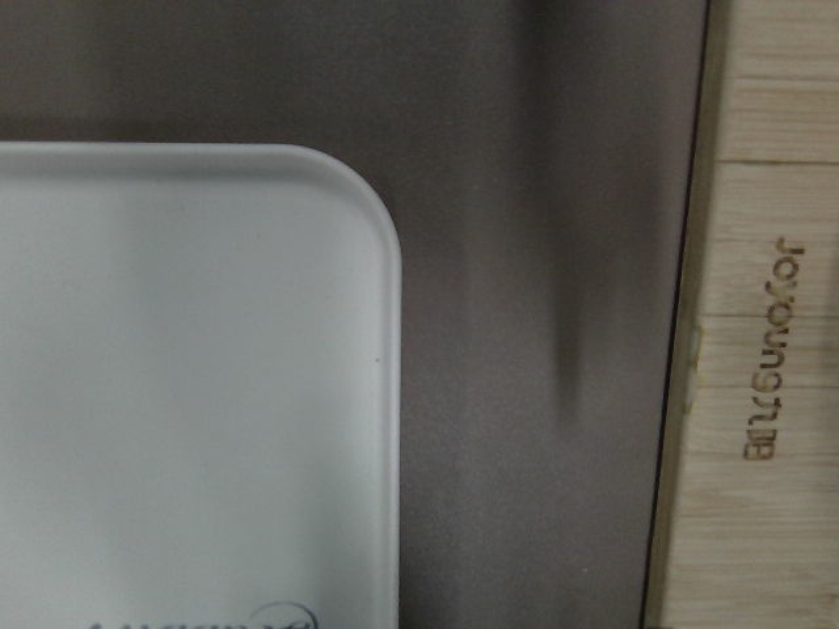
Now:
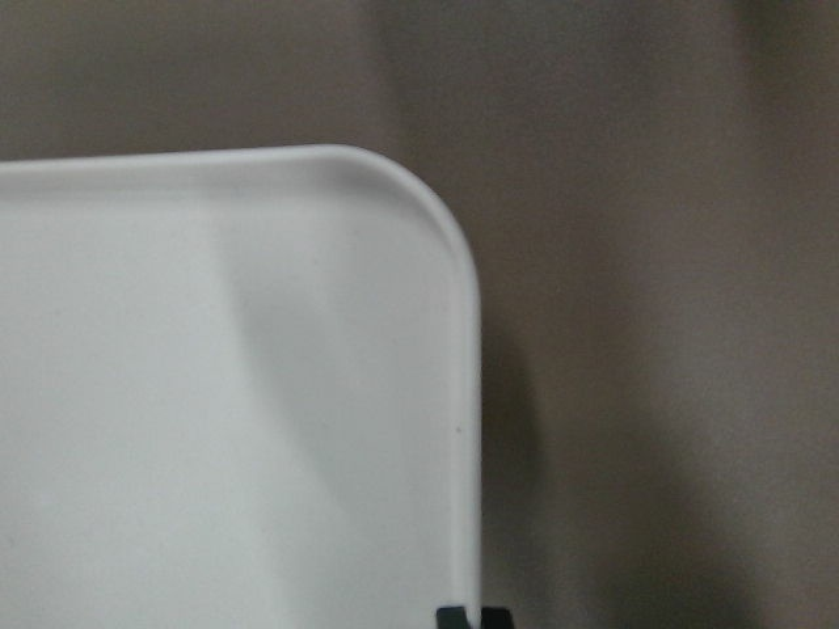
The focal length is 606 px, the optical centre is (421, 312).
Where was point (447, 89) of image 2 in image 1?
[172, 56]
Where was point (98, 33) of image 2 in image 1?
out of view
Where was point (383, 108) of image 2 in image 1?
[83, 60]
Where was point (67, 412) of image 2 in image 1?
out of view
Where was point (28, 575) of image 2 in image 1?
out of view
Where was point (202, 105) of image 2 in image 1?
out of view
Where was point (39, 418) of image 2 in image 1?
out of view
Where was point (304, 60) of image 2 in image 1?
out of view
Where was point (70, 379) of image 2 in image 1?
out of view
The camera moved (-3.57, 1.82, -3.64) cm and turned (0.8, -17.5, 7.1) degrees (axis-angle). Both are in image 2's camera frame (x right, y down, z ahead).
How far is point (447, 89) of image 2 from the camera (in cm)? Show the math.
Match in image 1: (172, 56)
Lens distortion: small
Without the rotation = (172, 56) rotated by (-0.8, 17.5, -7.1) degrees = (344, 104)
Disparity in x = 344 − 447 = -103 px
Pixels from centre = 344 − 421 = -77 px
Depth = (focal length × move right − pixels from centre × move ahead) ÷ disparity = (606 × (-3.57) − (-77) × (-3.64)) ÷ (-103) = (-2163.42 − 280.28) ÷ (-103) = -2443.7 ÷ (-103) = 23.7 cm
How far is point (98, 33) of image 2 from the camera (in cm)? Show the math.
Match in image 1: out of view, so can't triangulate
Depth ≈ 26.6 cm
